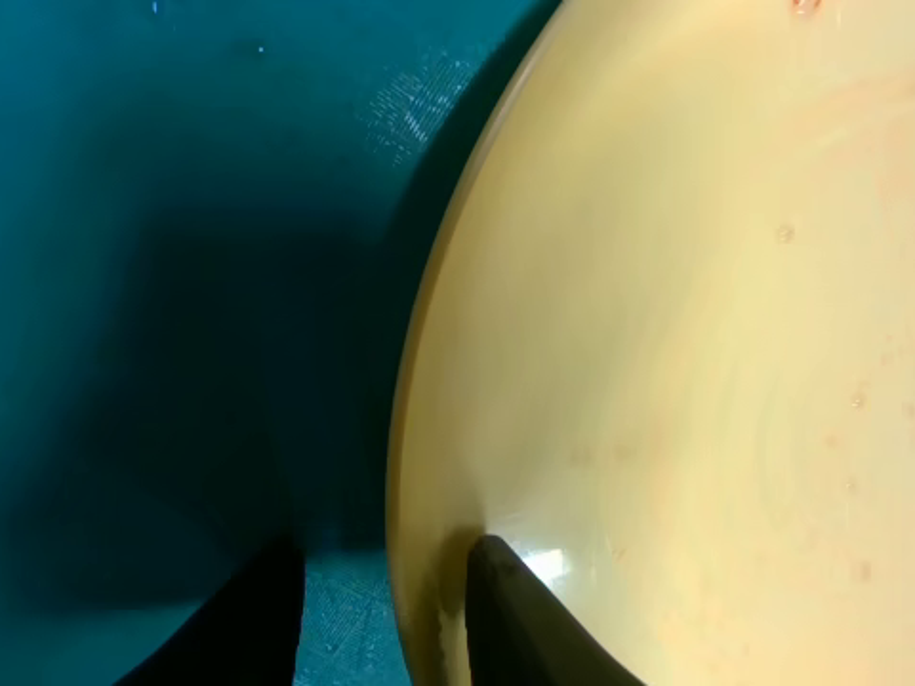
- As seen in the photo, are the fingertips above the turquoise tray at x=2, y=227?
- No
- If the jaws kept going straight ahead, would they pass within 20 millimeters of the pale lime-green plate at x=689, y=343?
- No
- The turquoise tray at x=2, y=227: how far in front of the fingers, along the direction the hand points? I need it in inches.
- 0.4 inches
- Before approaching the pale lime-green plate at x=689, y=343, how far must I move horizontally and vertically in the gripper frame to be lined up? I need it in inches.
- Right: 1.9 inches, then up: 1.2 inches
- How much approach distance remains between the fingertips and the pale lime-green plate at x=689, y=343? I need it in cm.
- 1.7 centimeters
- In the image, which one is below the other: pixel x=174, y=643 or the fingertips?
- Pixel x=174, y=643
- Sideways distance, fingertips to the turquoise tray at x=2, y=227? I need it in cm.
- Left: 5.0 centimeters
